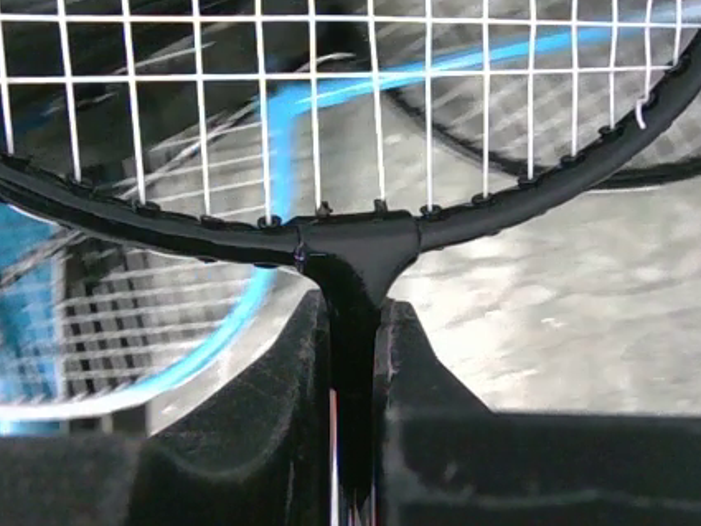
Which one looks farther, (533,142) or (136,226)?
(533,142)

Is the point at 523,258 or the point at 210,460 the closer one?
the point at 210,460

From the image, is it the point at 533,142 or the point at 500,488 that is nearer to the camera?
the point at 500,488

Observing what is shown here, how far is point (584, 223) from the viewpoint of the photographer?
24.3 centimetres

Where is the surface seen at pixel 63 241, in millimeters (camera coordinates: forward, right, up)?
(300, -117, 9)

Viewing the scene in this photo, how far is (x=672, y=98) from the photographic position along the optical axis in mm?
129

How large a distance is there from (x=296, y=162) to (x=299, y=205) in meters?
0.02

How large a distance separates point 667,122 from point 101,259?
0.788 feet

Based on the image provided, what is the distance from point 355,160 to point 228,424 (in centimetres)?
19.0

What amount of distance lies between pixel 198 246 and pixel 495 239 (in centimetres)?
15.6

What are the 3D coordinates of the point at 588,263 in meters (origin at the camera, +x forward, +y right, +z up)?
(0.246, 0.083, 0.000)

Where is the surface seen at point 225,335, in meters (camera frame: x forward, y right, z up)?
(0.260, -0.044, -0.025)

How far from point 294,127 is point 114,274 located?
0.374 ft

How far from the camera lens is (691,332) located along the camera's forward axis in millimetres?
240

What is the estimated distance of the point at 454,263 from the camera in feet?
0.86

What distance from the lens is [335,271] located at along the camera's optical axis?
0.404 ft

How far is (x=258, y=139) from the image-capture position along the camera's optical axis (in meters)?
0.27

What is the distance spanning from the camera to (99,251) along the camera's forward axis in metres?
0.30

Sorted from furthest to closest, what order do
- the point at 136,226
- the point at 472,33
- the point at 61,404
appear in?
the point at 61,404
the point at 472,33
the point at 136,226

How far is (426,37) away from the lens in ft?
0.80

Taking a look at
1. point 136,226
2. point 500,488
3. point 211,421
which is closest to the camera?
point 500,488

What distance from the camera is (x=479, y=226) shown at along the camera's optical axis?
12.7 centimetres

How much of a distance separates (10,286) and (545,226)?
0.22 meters
